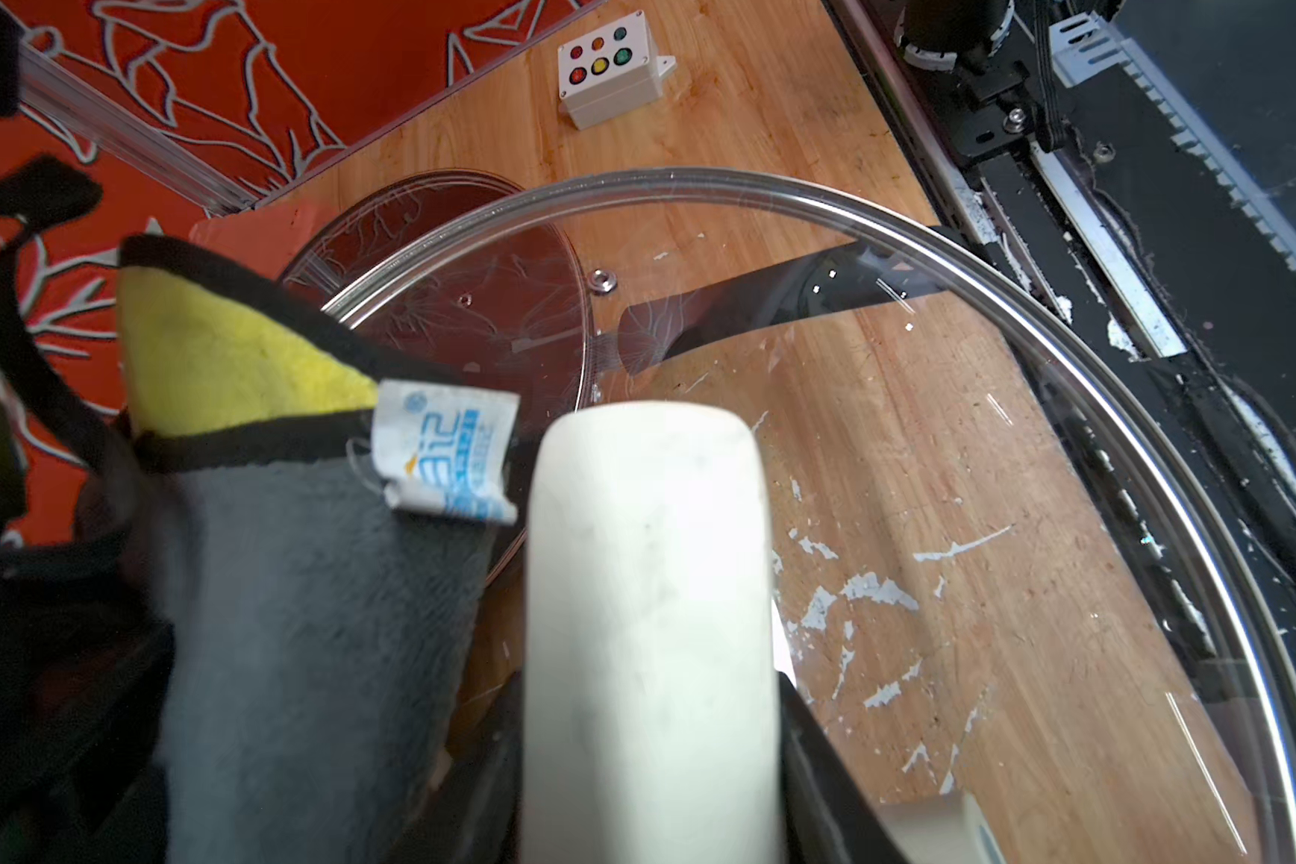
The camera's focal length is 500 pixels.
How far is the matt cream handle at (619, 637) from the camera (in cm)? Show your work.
Actual size ≈ 3.8 cm
Edge pixels: (526, 637), (771, 637)
Size in pixels = 771 − 526 = 245 px
Distance from the camera = focal length × actual size ÷ size in pixels = 500 × 3.8 ÷ 245 = 7.8 cm
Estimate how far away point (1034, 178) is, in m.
0.315
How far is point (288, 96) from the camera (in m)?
0.570
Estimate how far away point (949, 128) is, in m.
0.330
